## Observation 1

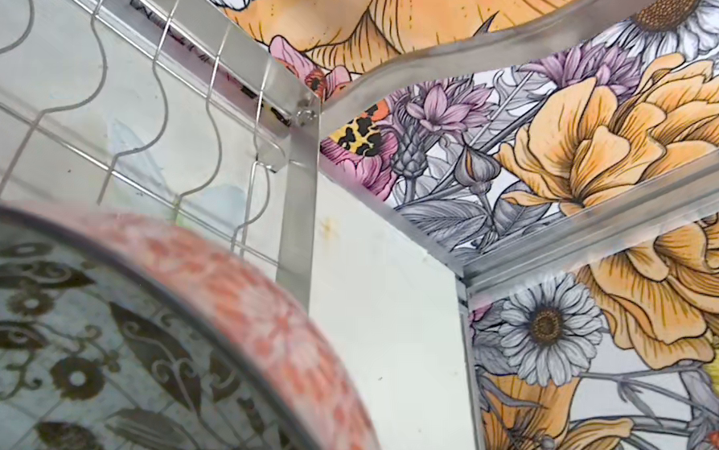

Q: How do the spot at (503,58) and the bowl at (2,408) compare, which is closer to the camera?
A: The bowl at (2,408).
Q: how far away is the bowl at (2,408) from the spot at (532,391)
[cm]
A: Around 55.5cm.
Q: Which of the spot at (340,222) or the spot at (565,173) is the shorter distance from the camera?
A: The spot at (340,222).
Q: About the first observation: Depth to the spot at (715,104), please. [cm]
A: Around 47.8cm.
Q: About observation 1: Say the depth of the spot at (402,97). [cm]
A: Around 47.6cm.
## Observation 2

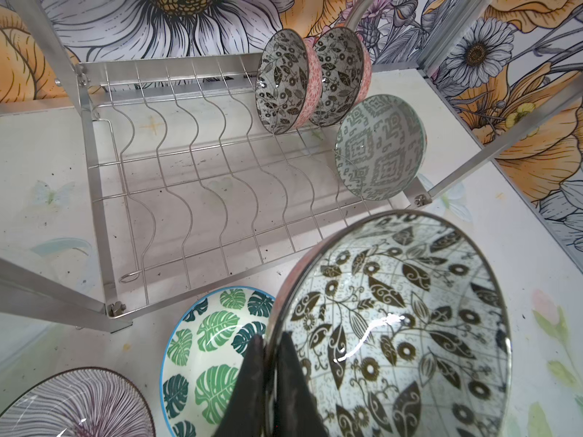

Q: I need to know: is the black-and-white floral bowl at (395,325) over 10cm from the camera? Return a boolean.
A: True
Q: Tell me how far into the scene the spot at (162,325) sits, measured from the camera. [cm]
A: Around 24.7cm.
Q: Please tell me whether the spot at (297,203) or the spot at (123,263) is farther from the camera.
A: The spot at (297,203).
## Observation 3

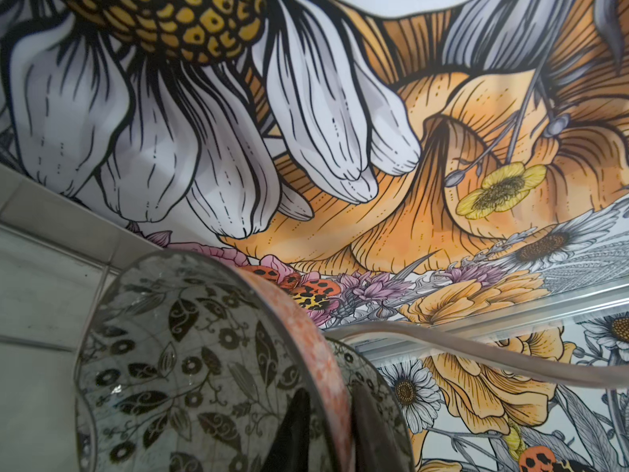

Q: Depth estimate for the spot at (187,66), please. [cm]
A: Around 12.7cm.
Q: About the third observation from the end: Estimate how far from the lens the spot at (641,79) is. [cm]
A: Around 45.7cm.
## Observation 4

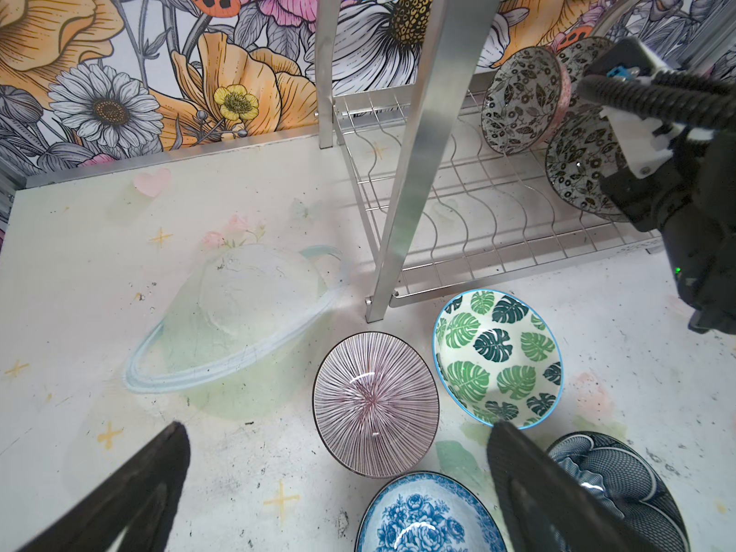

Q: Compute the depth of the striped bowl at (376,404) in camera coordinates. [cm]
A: Around 32.4cm.
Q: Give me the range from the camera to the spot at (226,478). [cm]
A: Around 29.5cm.
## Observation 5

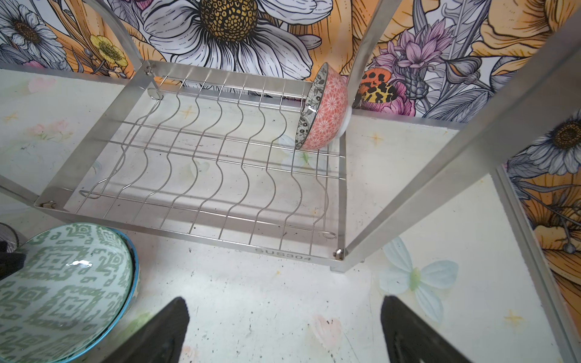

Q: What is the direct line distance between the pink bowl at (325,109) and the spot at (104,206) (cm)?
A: Around 35.3cm.
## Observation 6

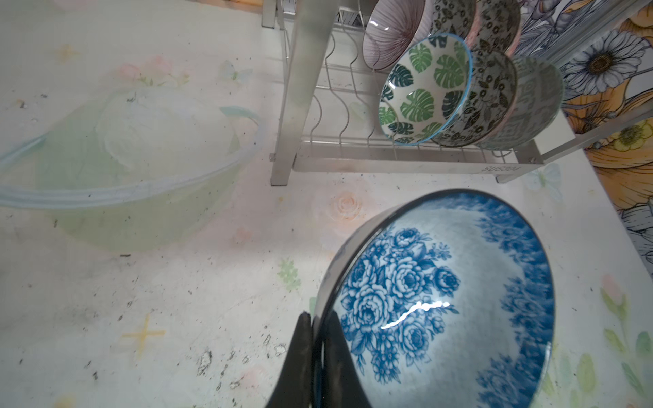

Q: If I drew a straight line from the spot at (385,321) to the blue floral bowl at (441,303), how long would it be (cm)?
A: Around 3.7cm.
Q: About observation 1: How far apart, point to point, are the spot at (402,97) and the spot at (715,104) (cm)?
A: Around 29.0cm.
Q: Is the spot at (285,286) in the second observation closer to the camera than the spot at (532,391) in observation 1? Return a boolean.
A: True
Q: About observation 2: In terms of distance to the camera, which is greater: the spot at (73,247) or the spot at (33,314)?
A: The spot at (73,247).
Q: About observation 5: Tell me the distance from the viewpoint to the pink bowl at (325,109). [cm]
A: Around 25.3cm.
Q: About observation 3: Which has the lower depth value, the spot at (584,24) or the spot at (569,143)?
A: The spot at (584,24).
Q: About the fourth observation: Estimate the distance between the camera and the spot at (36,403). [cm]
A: Around 30.0cm.
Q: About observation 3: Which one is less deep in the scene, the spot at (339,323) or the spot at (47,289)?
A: The spot at (47,289).
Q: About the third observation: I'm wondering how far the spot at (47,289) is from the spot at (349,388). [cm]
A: Around 16.4cm.
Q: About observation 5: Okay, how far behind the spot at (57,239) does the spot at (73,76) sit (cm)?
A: Around 23.5cm.
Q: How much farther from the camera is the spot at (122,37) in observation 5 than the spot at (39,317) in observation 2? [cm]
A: 19.5cm.
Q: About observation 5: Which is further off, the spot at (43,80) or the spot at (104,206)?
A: The spot at (43,80).
